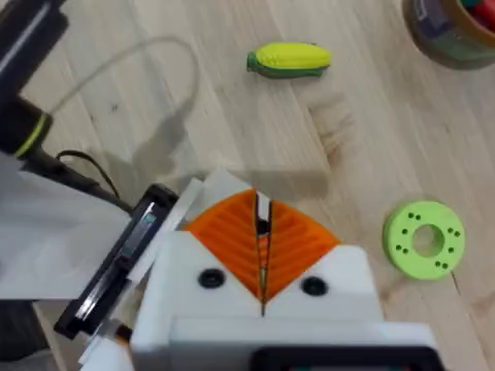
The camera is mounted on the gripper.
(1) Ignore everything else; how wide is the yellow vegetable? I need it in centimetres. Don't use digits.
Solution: four centimetres
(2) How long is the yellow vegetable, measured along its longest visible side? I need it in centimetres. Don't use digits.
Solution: nine centimetres
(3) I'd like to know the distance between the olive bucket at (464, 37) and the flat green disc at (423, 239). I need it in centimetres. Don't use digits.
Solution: twenty-two centimetres
